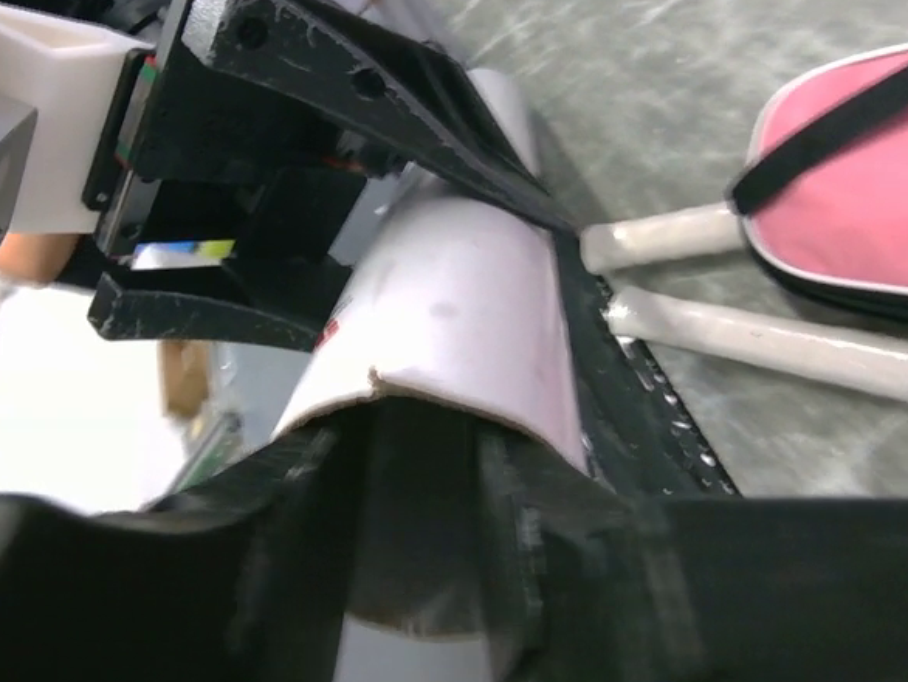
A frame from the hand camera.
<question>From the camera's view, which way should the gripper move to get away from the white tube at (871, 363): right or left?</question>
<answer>Left.</answer>
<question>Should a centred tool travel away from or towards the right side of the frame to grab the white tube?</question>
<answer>Towards.</answer>
